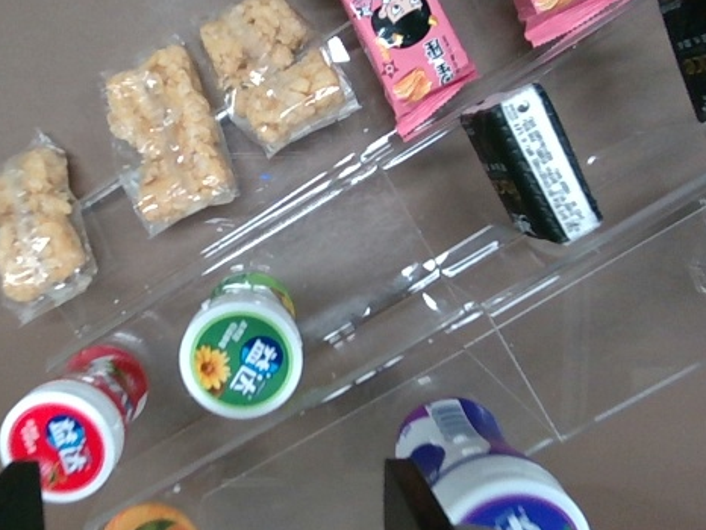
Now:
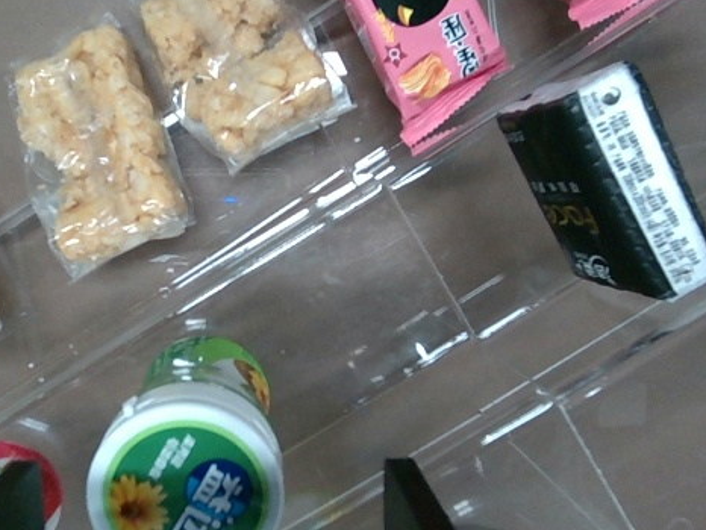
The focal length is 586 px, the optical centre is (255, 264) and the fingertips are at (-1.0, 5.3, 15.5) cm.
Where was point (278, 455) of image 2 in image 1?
[299, 338]
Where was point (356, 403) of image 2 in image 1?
[357, 325]
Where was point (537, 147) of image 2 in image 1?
[481, 139]
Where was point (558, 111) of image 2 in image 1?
[489, 116]
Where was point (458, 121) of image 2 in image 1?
[438, 117]
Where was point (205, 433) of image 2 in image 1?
[253, 319]
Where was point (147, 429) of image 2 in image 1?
[218, 317]
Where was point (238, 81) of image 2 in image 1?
[274, 88]
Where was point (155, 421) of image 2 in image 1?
[222, 312]
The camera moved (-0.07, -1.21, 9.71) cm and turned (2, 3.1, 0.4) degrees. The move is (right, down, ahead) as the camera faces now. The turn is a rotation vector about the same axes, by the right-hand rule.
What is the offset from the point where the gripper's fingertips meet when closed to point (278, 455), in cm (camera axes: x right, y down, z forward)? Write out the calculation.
Match in image 1: (299, 338)
Lens distortion: small
With the camera's turn undone = (299, 338) rotated by (-2, -3.1, -0.4) degrees = (268, 358)
Disparity in y = 358 - 455 = -97 px
Pixels from centre = 358 - 264 = 94 px
Depth = (focal length × move down - pixels from centre × move ahead) / disparity = (586 × (-1.21) - 94 × 9.71) / (-97) = (-709.06 - 912.74) / (-97) = -1621.8 / (-97) = 16.7 cm
Right of the camera = (x - centre x) × depth / focal length = (278 - 255) × 16.7 / 586 = 0.7 cm
Down from the camera = (y - centre y) × depth / focal length = (455 - 264) × 16.7 / 586 = 5.4 cm
Offset = (right, down, depth) - fingertips = (0.7, 5.4, 16.7) - (-1.0, 5.3, 15.5) = (1.7, 0.1, 1.2) cm
If I closed now, would that point be between the fingertips? maybe
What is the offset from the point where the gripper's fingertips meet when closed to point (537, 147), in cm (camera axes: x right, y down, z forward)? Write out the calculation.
Match in image 1: (481, 139)
Lens distortion: small
With the camera's turn undone = (481, 139) rotated by (-2, -3.1, -0.4) degrees = (443, 161)
Disparity in x = 443 - 537 = -94 px
Pixels from centre = 443 - 255 = 188 px
Depth = (focal length × move right - pixels from centre × move ahead) / disparity = (586 × (-0.07) - 188 × 9.71) / (-94) = (-41.02 - 1825.48) / (-94) = -1866.5 / (-94) = 19.9 cm
Right of the camera = (x - centre x) × depth / focal length = (537 - 255) × 19.9 / 586 = 9.6 cm
Down from the camera = (y - centre y) × depth / focal length = (147 - 264) × 19.9 / 586 = -4.0 cm
Offset = (right, down, depth) - fingertips = (9.6, -4.0, 19.9) - (-1.0, 5.3, 15.5) = (10.6, -9.3, 4.4) cm
If I closed now, would that point be between the fingertips? no
